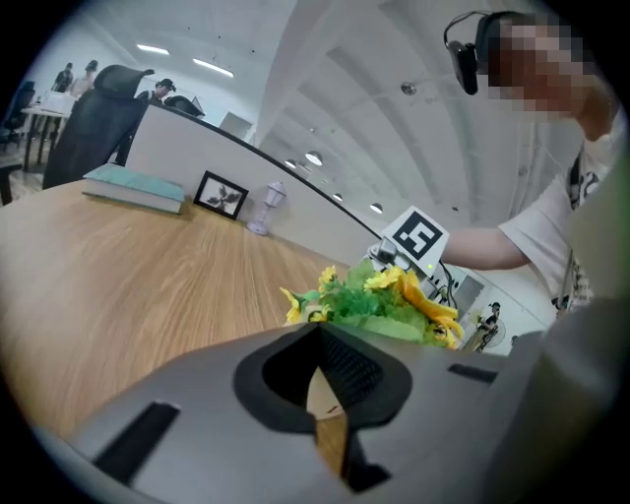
Operator: How far does the plant at (379,301) lie from the point of view of this shot? No need to be exact.
Robot: Somewhere near 11 centimeters.
Operator: Measure how far the white lantern at (265,209) and the plant at (379,301) are from each other. No need to be exact.
Robot: Best guess: 47 centimeters.
Operator: does the white lantern at (265,209) sit further than 70 centimeters away from the lens
Robot: Nope
Operator: Which one is closer to the lens, pixel (364,245) or pixel (337,142), in this image?
Robot: Pixel (364,245) is closer.
Operator: Work out how far pixel (189,173) is from the camera's viewpoint. No need to be exact.
Robot: About 35 centimeters from the camera.
Operator: is the camera less than 700 centimeters away from pixel (341,137)
Robot: Yep
Operator: Which is nearest the camera out of pixel (261,220) and pixel (285,303)?
Robot: Pixel (285,303) is closer to the camera.
Operator: How far does pixel (268,252) lie from the point of view of this shot? No need to be exact.
Robot: Pixel (268,252) sits about 40 centimeters away.
